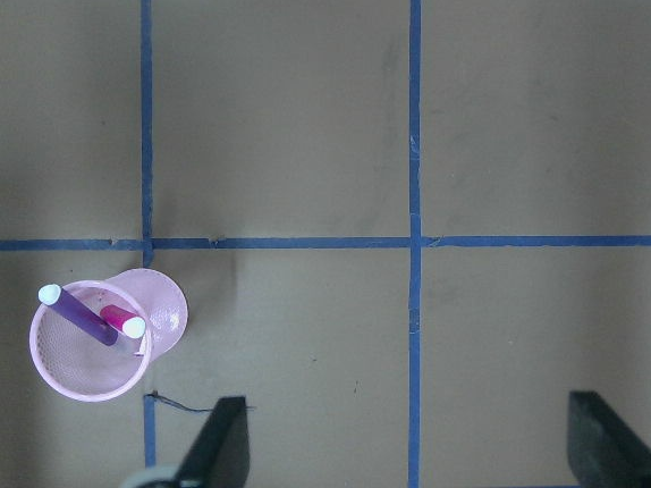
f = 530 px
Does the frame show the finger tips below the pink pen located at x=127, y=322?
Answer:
Yes.
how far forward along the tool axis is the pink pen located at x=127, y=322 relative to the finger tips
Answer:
Approx. 220 millimetres.
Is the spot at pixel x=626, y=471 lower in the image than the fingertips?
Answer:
Yes.
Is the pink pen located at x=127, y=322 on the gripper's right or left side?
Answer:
I'd say left.
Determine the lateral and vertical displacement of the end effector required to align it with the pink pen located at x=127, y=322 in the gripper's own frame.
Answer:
It's 186 millimetres to the left and 45 millimetres down in the gripper's frame.
